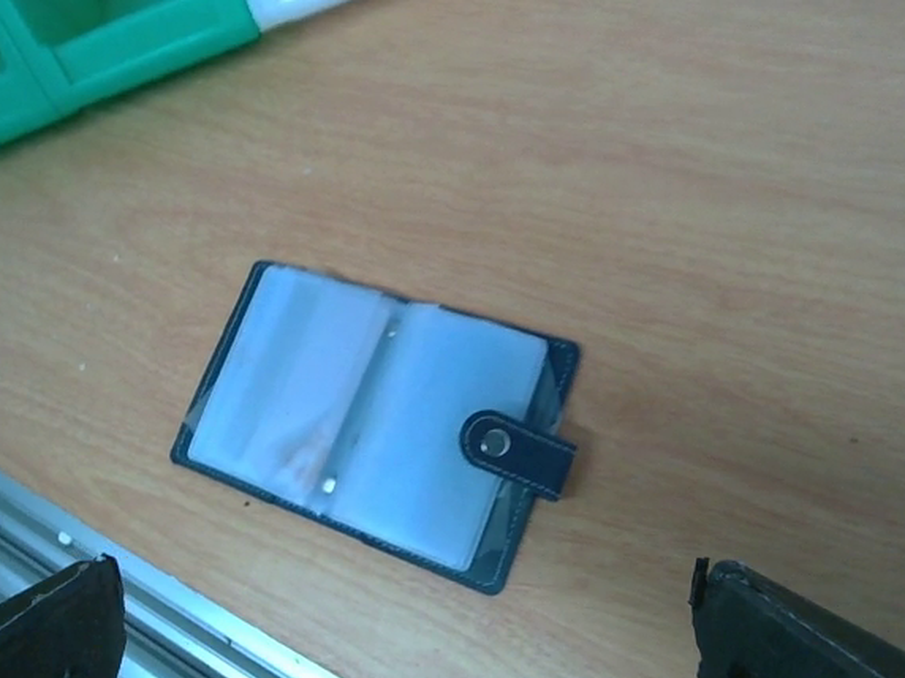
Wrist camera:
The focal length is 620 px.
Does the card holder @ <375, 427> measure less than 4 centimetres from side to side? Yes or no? no
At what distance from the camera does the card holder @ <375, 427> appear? I'd estimate 25 centimetres.
